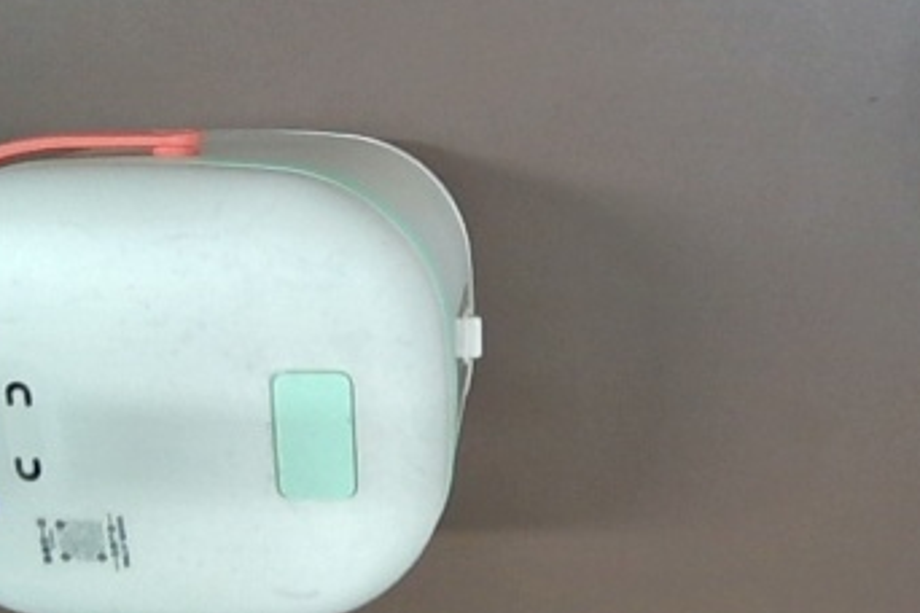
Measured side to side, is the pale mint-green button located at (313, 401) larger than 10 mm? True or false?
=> True.
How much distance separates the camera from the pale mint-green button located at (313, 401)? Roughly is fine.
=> 32 cm.
